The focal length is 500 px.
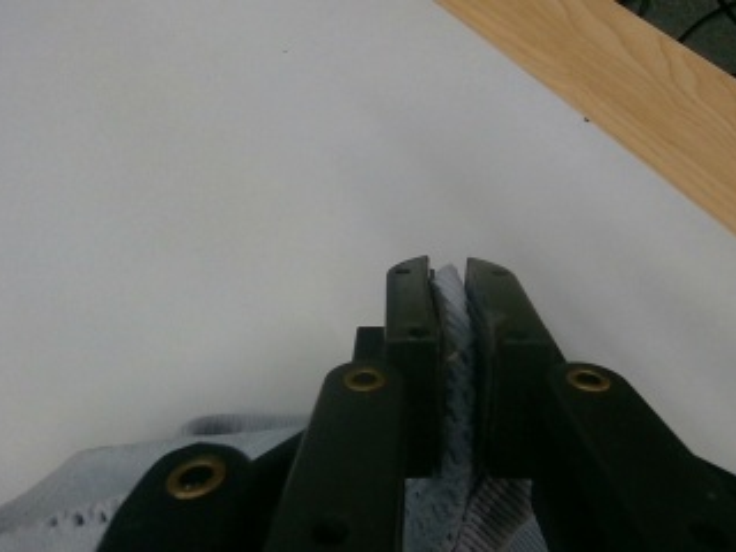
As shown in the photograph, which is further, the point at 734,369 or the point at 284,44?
the point at 284,44

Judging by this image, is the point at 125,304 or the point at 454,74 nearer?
the point at 125,304

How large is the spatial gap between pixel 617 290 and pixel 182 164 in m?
0.180

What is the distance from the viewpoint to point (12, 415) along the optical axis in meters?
0.170

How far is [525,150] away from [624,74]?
0.090 m

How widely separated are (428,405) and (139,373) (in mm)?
129

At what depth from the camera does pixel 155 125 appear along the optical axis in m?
0.228

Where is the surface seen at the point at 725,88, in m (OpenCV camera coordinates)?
(0.178, -0.093, 0.237)

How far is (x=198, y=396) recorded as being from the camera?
0.168 metres

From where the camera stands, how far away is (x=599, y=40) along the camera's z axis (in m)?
0.259

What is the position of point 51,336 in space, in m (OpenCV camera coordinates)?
(-0.111, 0.022, 0.182)

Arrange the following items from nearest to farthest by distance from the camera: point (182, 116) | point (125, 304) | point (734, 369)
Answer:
point (734, 369) → point (125, 304) → point (182, 116)

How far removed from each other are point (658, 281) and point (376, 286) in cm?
10.3

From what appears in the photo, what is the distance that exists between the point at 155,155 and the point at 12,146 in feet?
0.215

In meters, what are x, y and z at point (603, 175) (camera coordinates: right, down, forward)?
(0.096, -0.041, 0.197)

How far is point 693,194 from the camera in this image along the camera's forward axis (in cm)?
21.1

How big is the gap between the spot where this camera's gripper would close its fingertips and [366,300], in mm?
70

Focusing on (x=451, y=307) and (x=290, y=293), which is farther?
(x=290, y=293)

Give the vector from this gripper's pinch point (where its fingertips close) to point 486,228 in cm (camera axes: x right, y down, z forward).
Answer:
(3.0, -2.5, 7.8)

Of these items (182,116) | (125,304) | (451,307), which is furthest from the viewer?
(182,116)

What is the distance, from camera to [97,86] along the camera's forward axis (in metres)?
0.242

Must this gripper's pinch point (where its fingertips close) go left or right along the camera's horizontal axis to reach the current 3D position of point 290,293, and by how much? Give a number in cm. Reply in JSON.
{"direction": "left", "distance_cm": 4.3}

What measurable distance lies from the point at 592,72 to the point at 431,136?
0.341 ft

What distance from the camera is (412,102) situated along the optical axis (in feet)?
0.733

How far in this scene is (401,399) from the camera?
0.226 feet

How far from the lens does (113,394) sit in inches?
6.71

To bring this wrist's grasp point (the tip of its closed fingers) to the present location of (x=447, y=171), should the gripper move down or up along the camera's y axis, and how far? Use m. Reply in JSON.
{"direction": "up", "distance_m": 0.049}
